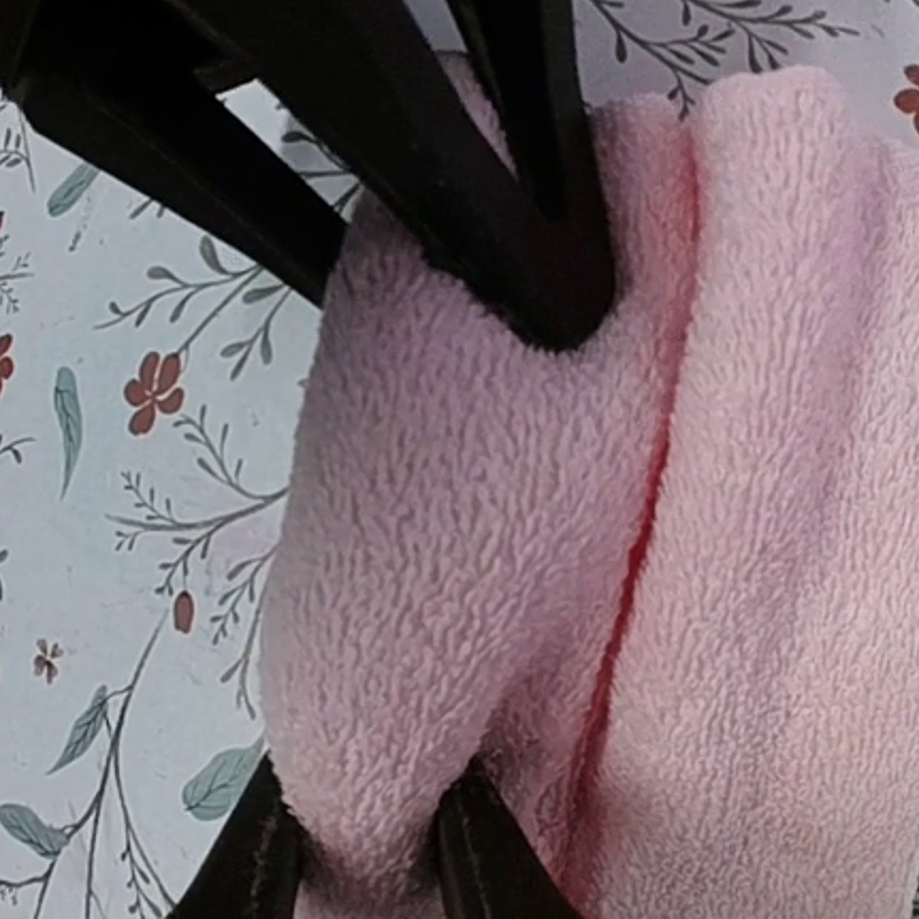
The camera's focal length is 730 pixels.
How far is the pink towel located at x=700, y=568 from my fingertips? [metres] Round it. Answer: 0.05 metres
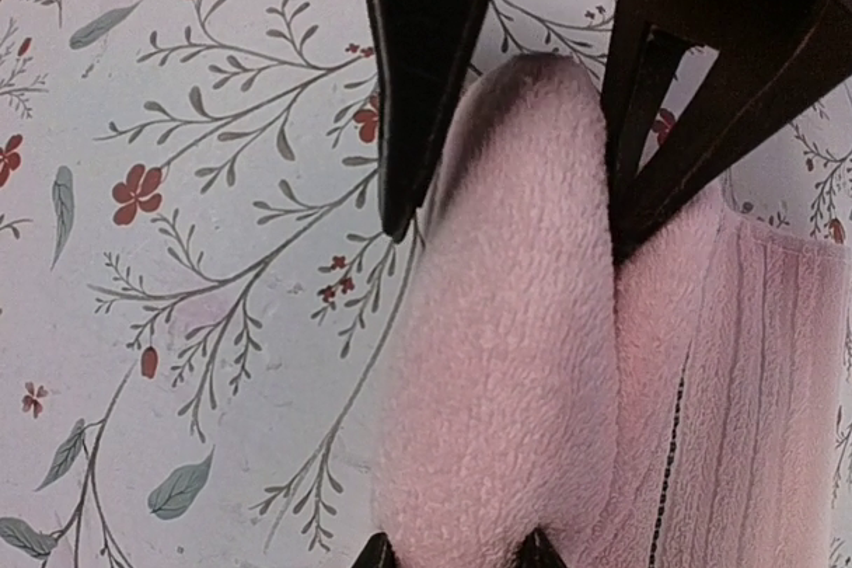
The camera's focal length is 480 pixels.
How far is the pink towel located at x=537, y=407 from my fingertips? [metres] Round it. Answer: 0.04 metres
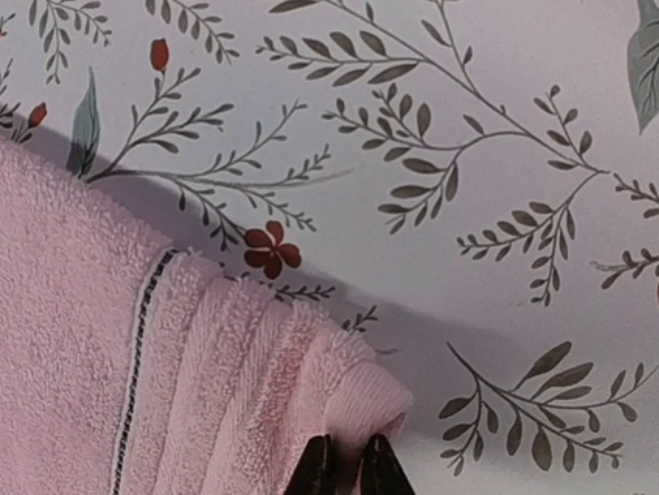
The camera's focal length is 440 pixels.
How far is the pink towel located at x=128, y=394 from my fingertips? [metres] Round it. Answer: 0.06 metres
